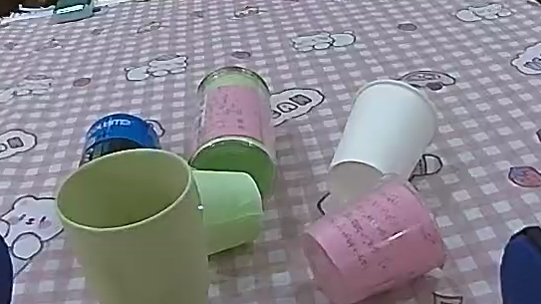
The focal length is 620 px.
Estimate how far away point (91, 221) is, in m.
0.350
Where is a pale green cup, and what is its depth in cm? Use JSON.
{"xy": [136, 241], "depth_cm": 29.9}
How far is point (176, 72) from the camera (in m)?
0.731
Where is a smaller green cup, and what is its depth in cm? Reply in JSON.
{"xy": [231, 201], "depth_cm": 40.2}
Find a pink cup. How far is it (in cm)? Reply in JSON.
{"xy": [364, 250], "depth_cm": 33.5}
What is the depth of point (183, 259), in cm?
31.8
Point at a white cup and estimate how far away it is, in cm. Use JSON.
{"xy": [392, 125], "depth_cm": 43.9}
